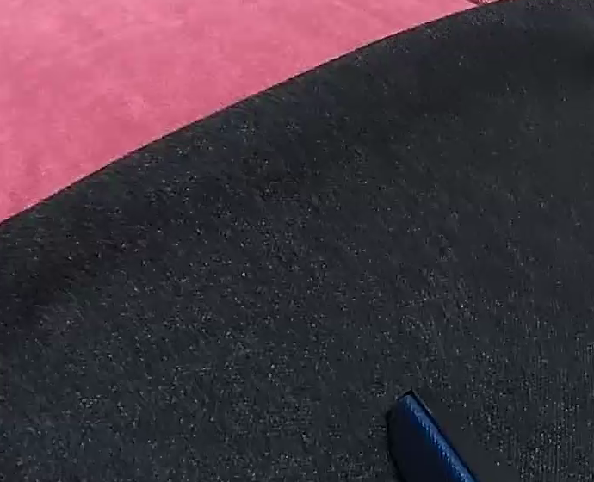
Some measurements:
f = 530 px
Input: How far back from the lens is the pink bed located at 90,27, in cm? Roughly is fine.
Output: From the look of it, the pink bed located at 90,27 is 26 centimetres from the camera.
Input: At which pixel can you see the black garment, and how far away, in cm?
Output: 306,260, 14 centimetres
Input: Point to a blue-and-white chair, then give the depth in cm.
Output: I can't spot any blue-and-white chair.
